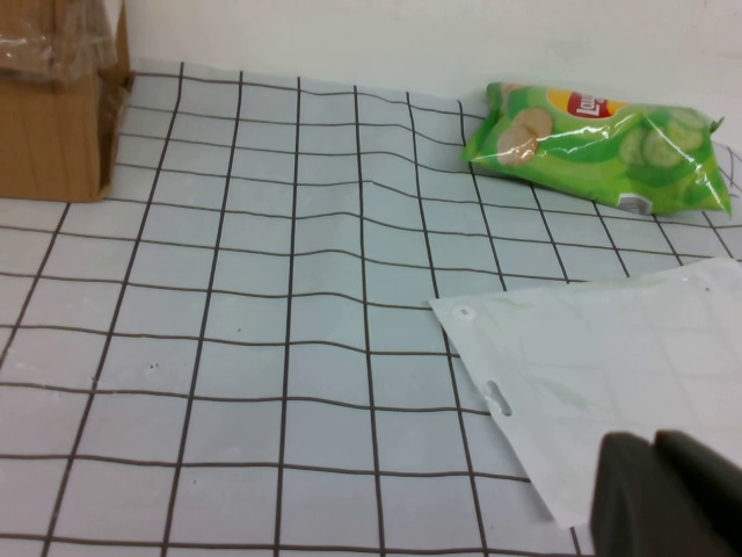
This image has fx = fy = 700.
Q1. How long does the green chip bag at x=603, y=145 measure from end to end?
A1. 20.9 centimetres

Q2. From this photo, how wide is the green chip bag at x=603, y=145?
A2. 8.6 centimetres

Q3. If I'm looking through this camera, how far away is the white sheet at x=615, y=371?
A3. 46.8 centimetres

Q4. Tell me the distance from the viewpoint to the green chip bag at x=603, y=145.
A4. 61.7 centimetres

